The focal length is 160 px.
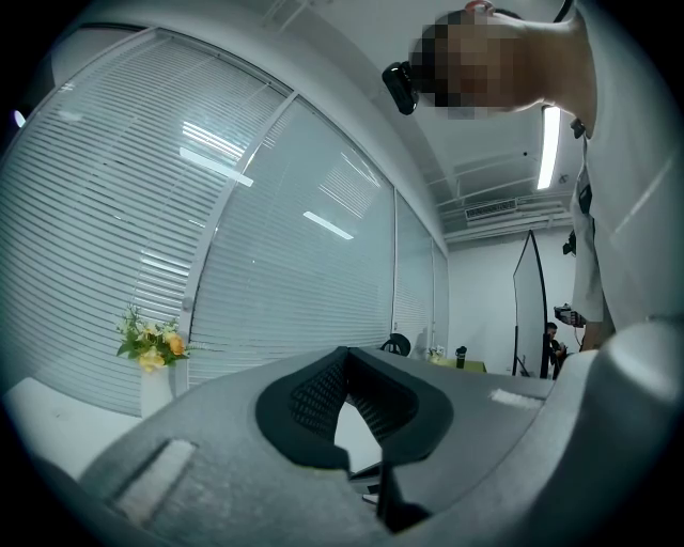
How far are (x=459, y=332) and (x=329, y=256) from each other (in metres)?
2.781

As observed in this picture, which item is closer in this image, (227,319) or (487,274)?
(227,319)

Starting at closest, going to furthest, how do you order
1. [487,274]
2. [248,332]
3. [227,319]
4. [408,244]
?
[227,319]
[248,332]
[408,244]
[487,274]

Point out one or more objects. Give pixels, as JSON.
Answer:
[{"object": "vase", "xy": [155, 391]}]

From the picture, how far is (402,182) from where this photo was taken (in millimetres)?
1537

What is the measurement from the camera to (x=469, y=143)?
4.825 ft

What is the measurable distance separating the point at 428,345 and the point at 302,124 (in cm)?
222.1

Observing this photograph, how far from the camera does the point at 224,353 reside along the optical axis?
0.411 metres

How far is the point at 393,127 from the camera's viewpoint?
1.683 meters

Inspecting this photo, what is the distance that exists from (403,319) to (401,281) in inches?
12.03

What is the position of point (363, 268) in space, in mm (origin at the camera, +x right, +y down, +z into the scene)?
(122, -17, 925)

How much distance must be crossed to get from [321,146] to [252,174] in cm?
49.2

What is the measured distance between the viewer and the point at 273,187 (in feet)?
1.911

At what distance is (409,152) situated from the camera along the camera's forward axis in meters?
1.972

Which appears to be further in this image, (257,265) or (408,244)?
(408,244)

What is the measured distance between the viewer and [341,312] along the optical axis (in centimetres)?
77.0

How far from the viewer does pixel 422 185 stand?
7.011 ft

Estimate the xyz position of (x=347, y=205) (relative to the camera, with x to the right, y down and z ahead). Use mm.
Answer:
(29, -380, 888)
